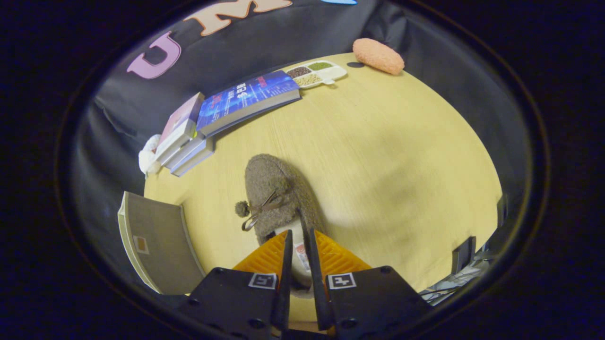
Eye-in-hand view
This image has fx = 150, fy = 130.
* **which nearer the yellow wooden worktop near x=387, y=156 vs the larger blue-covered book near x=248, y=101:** the yellow wooden worktop
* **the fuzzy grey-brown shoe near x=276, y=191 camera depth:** 0.18m
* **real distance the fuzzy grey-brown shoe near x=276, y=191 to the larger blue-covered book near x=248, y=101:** 0.27m
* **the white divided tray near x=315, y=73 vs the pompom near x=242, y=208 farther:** the white divided tray
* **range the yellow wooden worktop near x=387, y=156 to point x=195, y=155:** 0.43m
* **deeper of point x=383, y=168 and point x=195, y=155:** point x=195, y=155
